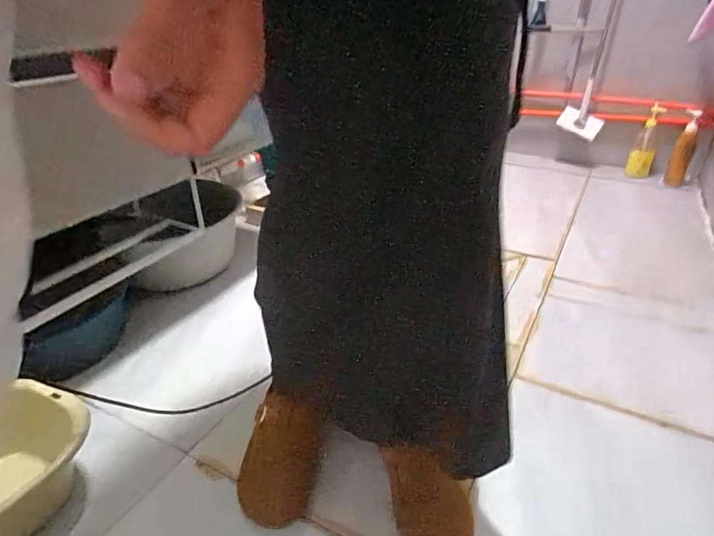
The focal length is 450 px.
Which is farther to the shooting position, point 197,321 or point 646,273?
point 646,273

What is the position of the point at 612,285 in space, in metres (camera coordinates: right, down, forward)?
(0.832, 0.059, 1.408)

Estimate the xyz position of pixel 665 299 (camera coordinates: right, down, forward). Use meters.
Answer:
(0.884, 0.092, 1.228)

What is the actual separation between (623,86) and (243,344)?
56.33 inches

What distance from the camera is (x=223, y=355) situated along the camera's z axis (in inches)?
36.39

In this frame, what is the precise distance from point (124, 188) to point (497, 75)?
628 millimetres

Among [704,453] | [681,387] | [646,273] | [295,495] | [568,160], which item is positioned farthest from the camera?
[568,160]

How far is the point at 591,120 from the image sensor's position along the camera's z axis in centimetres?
157.4

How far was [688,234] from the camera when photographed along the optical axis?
1310mm

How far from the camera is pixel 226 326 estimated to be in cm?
97.1

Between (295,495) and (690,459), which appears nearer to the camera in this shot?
(295,495)

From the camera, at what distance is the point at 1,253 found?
268mm

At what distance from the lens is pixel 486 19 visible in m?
0.383

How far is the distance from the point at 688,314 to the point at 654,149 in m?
0.645

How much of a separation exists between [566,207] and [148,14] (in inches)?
65.29

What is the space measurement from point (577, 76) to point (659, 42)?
10.58 inches

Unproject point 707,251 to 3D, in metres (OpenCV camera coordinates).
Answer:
(0.989, -0.046, 1.206)

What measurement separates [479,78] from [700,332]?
103.5 centimetres

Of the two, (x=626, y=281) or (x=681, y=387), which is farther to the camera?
(x=626, y=281)

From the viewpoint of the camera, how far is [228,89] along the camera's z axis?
217 millimetres

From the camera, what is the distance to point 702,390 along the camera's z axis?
0.921 meters

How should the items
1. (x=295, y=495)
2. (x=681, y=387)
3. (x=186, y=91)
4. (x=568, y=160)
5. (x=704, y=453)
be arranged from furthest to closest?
1. (x=568, y=160)
2. (x=681, y=387)
3. (x=704, y=453)
4. (x=295, y=495)
5. (x=186, y=91)

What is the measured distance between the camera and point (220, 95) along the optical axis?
21.6 centimetres
